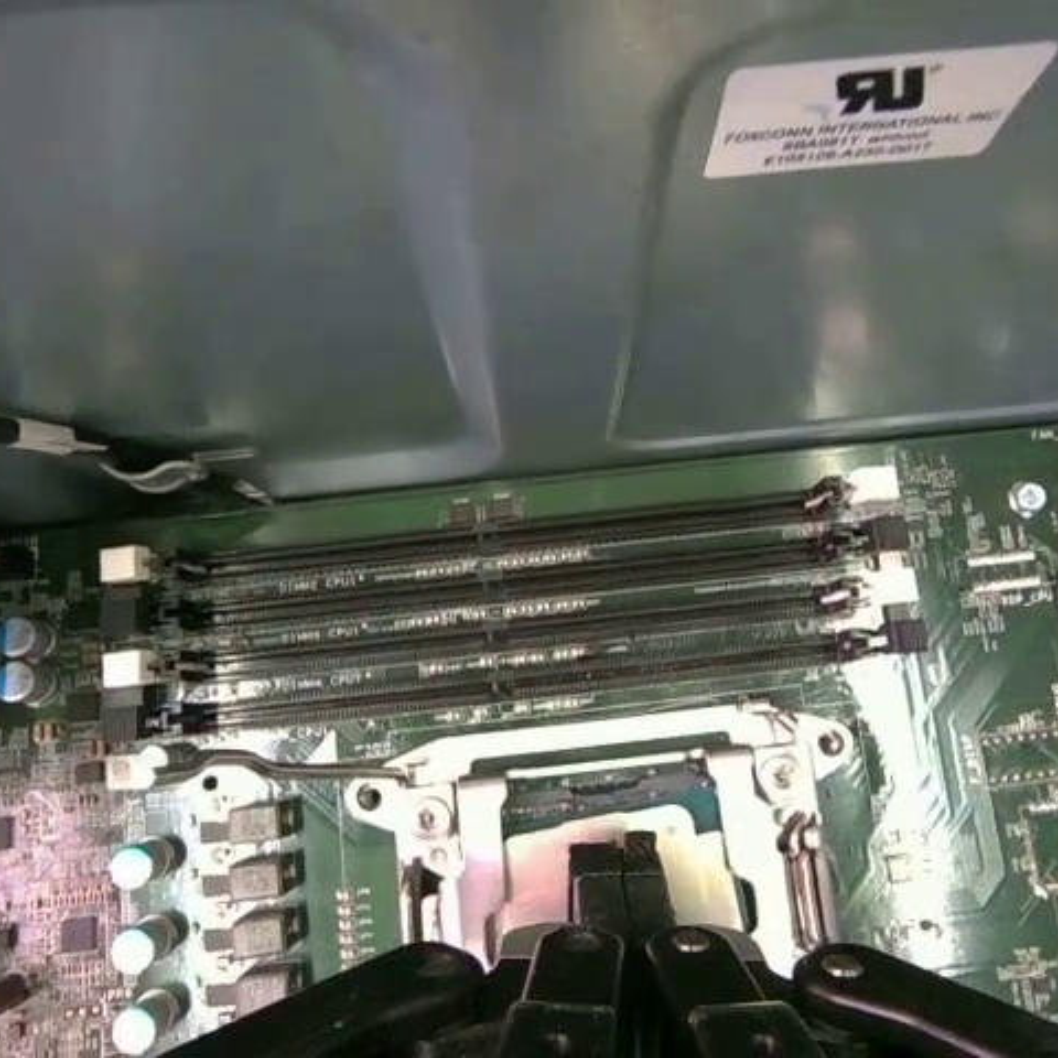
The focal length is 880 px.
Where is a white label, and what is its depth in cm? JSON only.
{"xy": [931, 104], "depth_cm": 8.3}
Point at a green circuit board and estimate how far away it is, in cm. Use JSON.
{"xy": [1043, 781], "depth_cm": 17.9}
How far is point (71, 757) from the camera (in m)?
0.176
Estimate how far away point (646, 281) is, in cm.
11.3
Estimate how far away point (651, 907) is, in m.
0.132
